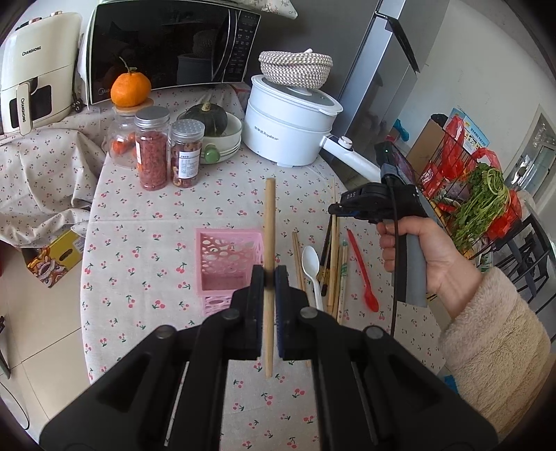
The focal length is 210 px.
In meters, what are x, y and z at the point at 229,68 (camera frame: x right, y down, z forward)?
(-0.112, -0.428, 0.494)

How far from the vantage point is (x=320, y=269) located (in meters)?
0.345

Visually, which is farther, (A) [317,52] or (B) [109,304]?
(A) [317,52]

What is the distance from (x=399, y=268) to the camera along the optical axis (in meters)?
0.208

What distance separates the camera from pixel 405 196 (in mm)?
204

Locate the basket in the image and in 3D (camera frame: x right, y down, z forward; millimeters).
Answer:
(222, 257), at (-56, 48, 257)

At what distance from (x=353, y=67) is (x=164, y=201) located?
616 mm

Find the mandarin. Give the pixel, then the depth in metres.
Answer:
(130, 90), 0.273 metres

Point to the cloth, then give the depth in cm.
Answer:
(215, 194), 39.5 cm

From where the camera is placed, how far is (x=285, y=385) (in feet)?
0.681

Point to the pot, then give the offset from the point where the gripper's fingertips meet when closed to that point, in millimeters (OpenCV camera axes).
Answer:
(288,132), offset (44, -222, 307)

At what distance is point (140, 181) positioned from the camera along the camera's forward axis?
1.123 ft

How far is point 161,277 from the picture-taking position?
264 millimetres

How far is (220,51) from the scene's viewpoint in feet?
1.421

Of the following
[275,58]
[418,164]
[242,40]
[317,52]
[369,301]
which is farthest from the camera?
[418,164]

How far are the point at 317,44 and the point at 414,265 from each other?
0.687 meters

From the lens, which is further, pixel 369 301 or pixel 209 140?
pixel 209 140

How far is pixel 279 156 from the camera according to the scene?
491mm

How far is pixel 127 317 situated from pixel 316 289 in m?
0.276

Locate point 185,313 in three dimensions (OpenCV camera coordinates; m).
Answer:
(-0.108, 0.123, 0.242)

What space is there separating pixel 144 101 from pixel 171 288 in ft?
1.146
